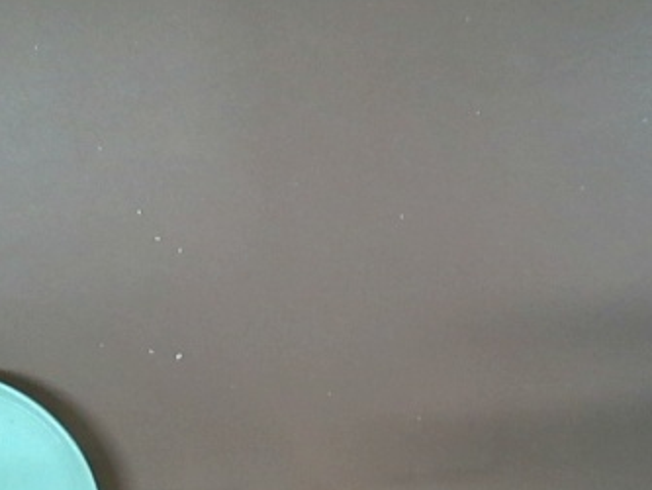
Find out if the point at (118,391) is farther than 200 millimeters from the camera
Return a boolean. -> true
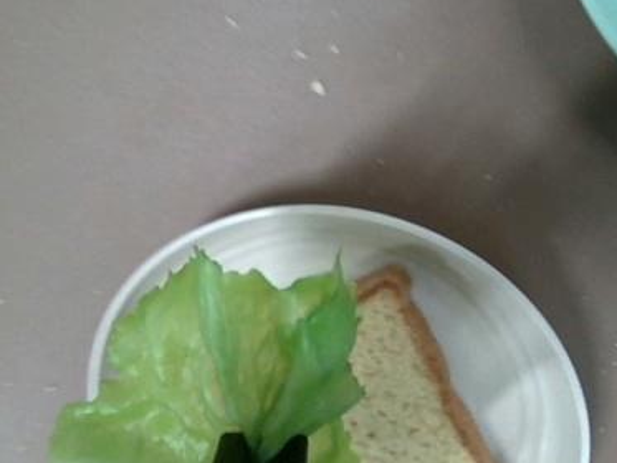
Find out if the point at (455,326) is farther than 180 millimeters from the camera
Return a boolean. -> true
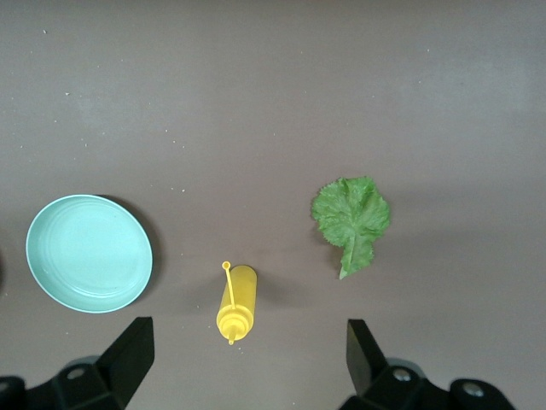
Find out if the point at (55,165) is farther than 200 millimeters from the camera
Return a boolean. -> true
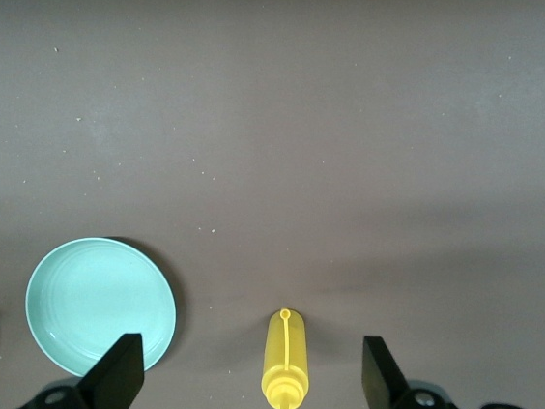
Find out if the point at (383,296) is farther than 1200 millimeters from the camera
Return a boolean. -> false
